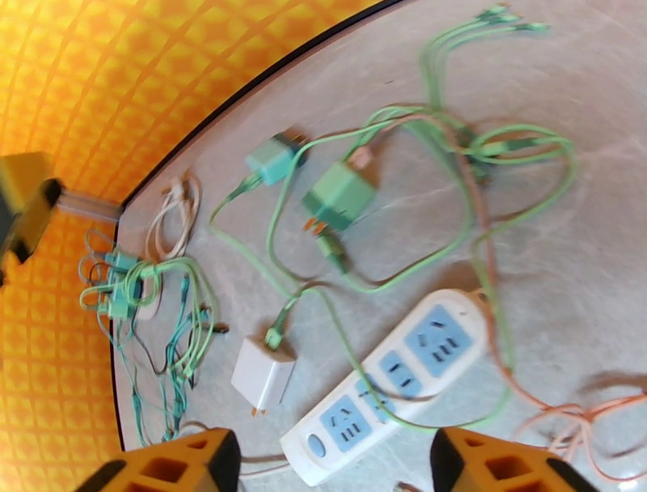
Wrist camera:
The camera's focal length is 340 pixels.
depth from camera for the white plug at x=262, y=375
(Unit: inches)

10.9 inches

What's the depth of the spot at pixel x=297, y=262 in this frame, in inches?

12.2 inches

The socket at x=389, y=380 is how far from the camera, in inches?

8.2 inches

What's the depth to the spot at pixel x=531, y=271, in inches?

7.6 inches

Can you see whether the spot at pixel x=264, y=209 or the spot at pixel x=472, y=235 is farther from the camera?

the spot at pixel x=264, y=209

